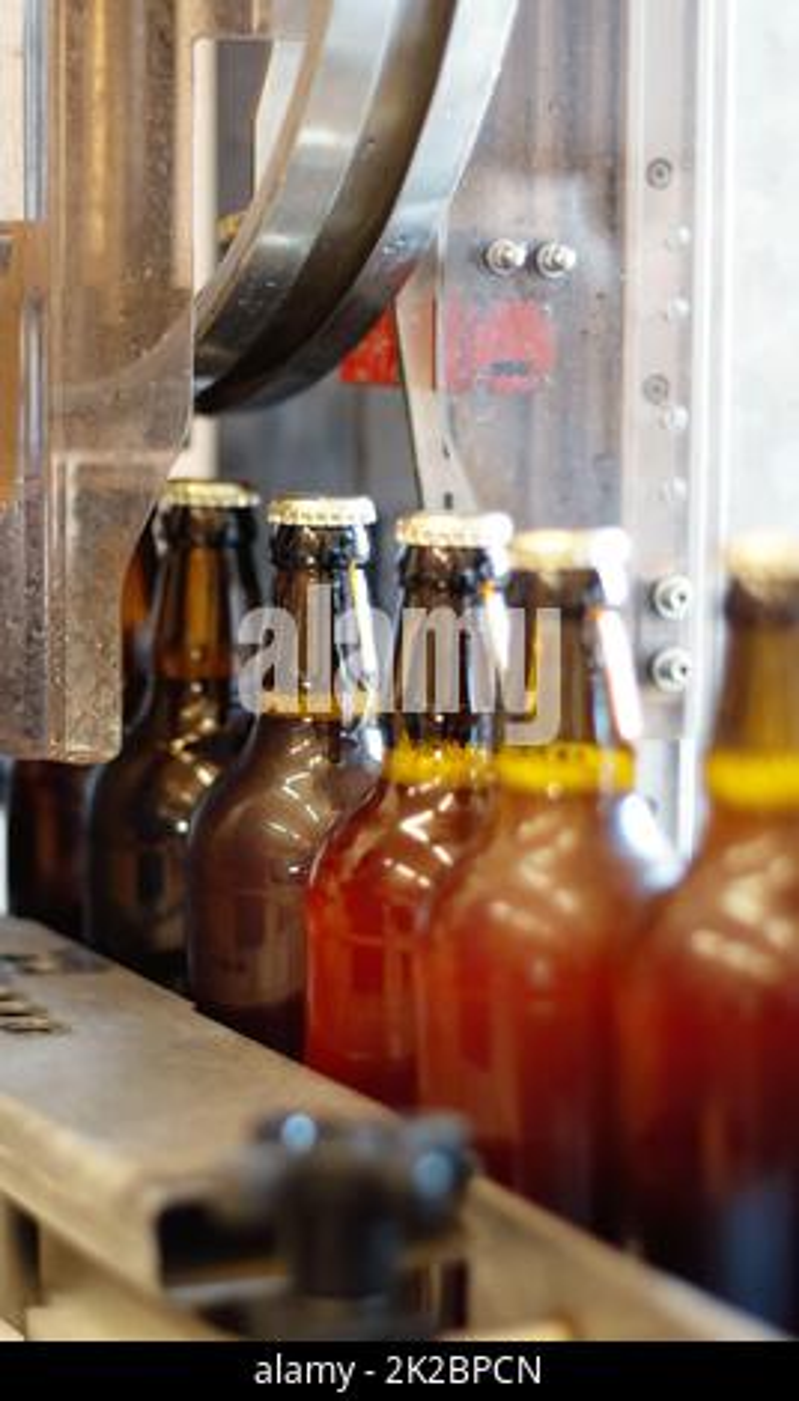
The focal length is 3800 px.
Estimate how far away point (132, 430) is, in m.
1.292
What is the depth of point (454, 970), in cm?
104.7
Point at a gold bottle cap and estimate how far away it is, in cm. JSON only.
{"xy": [570, 549], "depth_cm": 102.6}
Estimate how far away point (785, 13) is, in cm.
140.0
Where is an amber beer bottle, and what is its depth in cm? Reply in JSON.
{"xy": [550, 895], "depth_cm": 102.7}
